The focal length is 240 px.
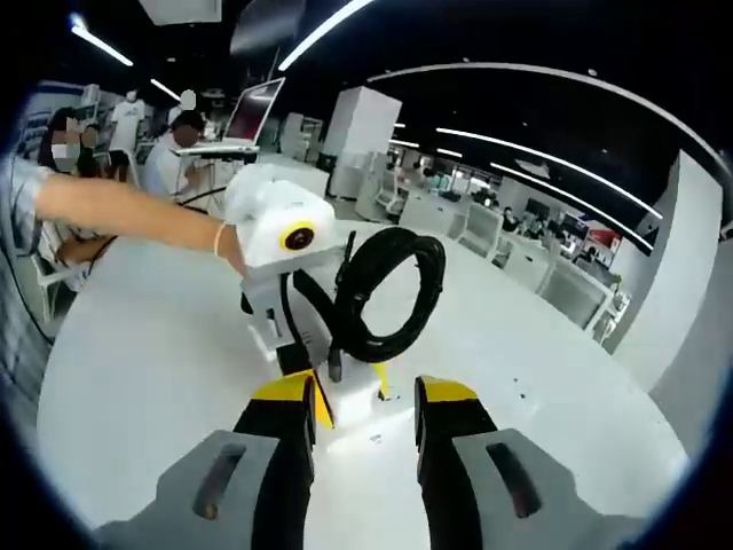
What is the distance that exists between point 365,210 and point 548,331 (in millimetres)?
3272

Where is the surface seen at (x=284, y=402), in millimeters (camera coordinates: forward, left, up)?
(81, 31, -50)

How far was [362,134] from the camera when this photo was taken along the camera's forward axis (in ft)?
12.73

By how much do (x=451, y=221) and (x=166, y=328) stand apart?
8.386 feet

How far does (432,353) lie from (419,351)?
20 mm

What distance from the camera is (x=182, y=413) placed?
144 millimetres

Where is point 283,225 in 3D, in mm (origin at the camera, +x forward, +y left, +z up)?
(154, 54, 33)

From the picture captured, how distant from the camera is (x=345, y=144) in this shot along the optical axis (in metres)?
3.87

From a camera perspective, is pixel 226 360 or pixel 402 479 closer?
pixel 402 479

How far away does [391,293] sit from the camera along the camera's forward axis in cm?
44.9

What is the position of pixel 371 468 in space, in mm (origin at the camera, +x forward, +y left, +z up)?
(165, -6, -172)

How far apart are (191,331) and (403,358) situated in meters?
0.27

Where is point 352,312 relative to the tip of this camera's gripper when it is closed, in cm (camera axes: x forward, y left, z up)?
(0.3, 1.8, 3.5)

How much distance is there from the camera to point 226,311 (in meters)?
0.28

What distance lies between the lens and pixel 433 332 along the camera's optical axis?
36.9 centimetres

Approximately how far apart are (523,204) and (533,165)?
0.83m

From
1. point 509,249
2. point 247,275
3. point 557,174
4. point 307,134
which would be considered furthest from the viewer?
point 307,134

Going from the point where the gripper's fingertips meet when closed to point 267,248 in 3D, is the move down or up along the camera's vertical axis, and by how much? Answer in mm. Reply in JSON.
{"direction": "up", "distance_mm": 74}

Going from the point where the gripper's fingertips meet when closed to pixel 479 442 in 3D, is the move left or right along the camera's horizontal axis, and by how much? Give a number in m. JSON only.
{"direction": "right", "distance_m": 0.024}

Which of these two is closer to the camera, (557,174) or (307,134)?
(557,174)

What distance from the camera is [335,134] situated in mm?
4061

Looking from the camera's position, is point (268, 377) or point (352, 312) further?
point (268, 377)

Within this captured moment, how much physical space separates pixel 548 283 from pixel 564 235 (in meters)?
3.50

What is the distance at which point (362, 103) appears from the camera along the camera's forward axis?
11.830ft

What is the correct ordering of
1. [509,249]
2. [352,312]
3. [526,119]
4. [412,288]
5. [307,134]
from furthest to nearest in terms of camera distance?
[307,134], [526,119], [509,249], [412,288], [352,312]

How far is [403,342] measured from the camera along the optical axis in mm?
163

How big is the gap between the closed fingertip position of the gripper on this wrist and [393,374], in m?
0.16
